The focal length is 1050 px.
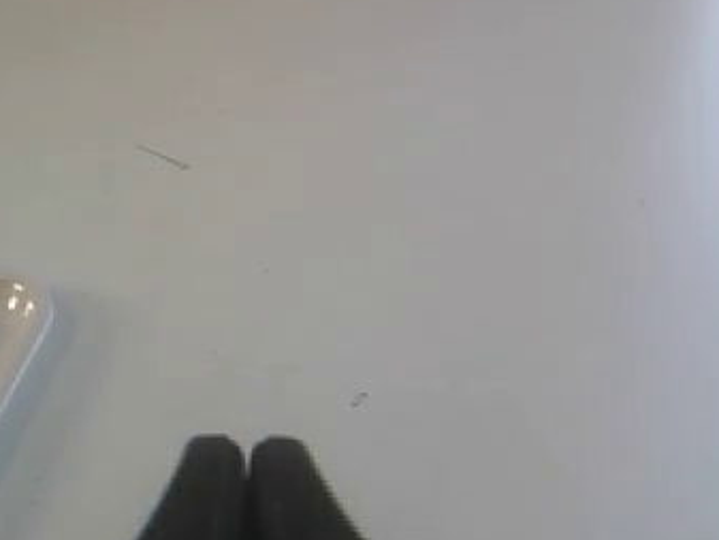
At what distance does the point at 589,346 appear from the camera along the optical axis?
364 mm

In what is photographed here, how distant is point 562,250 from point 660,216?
0.147 ft

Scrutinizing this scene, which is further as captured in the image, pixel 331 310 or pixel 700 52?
pixel 700 52

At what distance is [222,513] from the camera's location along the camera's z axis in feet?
0.316

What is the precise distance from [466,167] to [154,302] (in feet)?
0.492

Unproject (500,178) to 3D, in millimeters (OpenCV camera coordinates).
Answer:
(58, -38, 447)

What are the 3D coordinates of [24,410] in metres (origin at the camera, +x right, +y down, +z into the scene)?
(-0.110, 0.047, 0.339)

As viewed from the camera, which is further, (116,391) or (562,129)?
(562,129)

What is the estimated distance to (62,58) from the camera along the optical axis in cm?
54.7

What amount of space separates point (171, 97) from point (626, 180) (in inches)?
8.48

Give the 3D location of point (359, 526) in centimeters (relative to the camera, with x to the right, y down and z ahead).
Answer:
(0.0, 7.2, 30.3)

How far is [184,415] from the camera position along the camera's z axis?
337 millimetres

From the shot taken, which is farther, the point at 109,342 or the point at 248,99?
the point at 248,99

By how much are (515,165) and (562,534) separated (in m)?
0.192

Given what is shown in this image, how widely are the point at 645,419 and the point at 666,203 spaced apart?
0.121 m

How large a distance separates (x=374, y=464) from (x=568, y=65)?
10.87 inches

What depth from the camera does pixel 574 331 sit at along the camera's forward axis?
0.371 metres

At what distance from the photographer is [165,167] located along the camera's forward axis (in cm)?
45.8

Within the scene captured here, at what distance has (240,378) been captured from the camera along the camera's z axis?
35.1 centimetres

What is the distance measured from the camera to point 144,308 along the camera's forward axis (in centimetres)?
38.0

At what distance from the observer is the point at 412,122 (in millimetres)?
486
